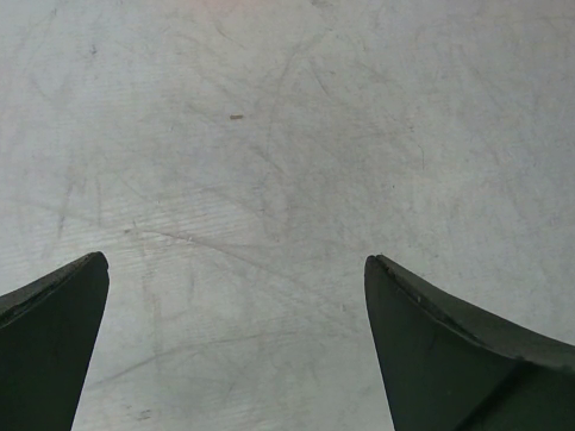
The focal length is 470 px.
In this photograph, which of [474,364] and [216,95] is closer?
[474,364]

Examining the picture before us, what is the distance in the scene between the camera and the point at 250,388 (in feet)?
1.114

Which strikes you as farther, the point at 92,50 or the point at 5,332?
the point at 92,50

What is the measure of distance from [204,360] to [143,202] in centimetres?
12.4

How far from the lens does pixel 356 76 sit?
1.302 ft

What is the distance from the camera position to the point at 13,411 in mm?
88

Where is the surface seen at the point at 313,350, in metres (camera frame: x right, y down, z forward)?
(0.019, 0.101, 0.353)

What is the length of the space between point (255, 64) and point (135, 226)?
0.162 meters

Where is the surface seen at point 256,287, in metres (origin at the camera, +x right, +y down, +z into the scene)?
(-0.024, 0.054, 0.352)

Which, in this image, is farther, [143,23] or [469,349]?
[143,23]

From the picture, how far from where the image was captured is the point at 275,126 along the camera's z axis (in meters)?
0.375

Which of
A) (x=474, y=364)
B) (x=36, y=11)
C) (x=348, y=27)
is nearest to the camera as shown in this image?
(x=474, y=364)

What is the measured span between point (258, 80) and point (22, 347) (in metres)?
0.320

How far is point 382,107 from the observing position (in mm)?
397

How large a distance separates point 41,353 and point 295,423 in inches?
10.95

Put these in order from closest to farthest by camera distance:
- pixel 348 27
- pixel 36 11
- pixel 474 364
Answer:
pixel 474 364, pixel 36 11, pixel 348 27

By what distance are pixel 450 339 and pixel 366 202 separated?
0.975 feet

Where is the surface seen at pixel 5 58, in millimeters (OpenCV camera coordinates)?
(-216, -120, 339)

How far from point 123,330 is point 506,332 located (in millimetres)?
293

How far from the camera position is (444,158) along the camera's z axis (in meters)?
0.401

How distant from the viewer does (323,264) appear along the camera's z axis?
1.199 ft

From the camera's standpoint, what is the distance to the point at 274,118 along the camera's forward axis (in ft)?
1.234

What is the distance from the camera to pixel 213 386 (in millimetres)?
335
